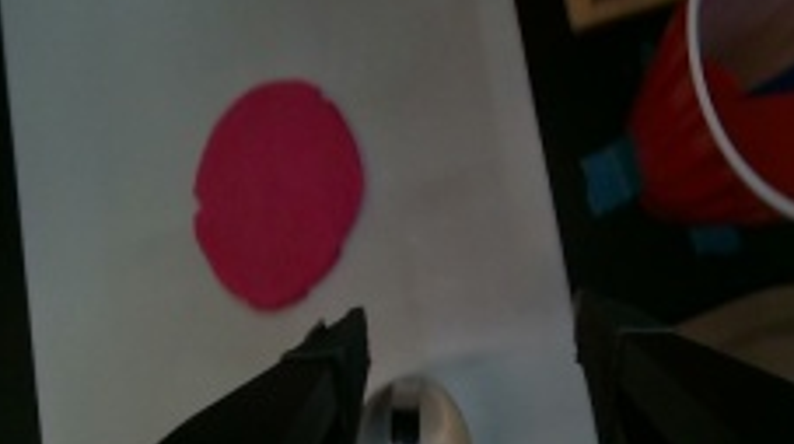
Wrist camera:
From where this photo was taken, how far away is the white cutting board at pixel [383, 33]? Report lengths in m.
Around 0.277 metres.
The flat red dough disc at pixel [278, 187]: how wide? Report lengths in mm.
I'd say 81 millimetres.
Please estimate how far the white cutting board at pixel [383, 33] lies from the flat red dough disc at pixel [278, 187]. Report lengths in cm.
Roughly 7.8 centimetres in a straight line.
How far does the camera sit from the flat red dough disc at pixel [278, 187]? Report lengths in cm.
Around 26.9 centimetres.
